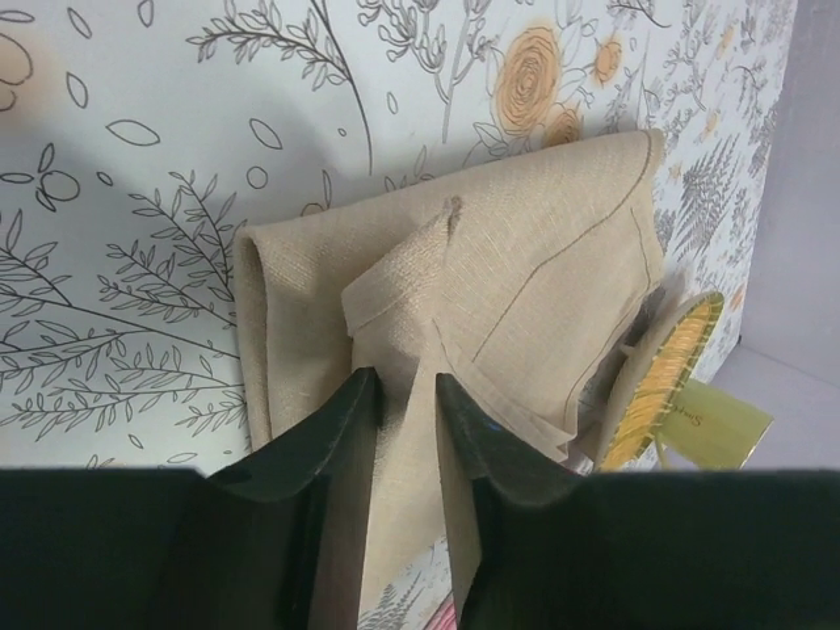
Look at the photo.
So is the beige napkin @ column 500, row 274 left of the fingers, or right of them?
Right
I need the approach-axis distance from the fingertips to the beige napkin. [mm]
74 millimetres
